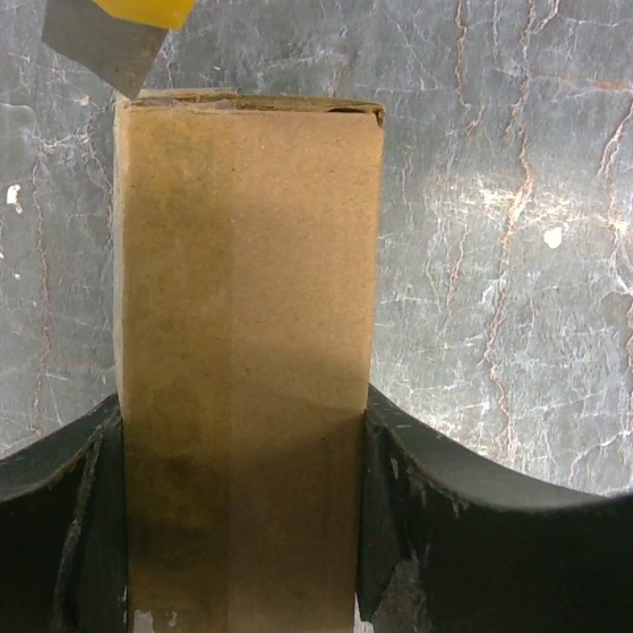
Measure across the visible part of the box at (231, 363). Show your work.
Real span ≈ 5.0 cm
Endpoints: (117, 360), (368, 368)
Span in pixels = √((368 − 117)² + (368 − 360)²) = 251 px
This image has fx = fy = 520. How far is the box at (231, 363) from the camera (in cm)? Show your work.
Distance = focal length × real span ÷ span in pixels = 520 × 5.0 ÷ 251 = 10.4 cm
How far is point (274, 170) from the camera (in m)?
0.096
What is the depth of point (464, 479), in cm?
7.4
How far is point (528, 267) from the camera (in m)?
0.186
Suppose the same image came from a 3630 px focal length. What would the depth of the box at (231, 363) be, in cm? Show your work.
Distance = focal length × real span ÷ span in pixels = 3630 × 5.0 ÷ 251 = 72.3 cm
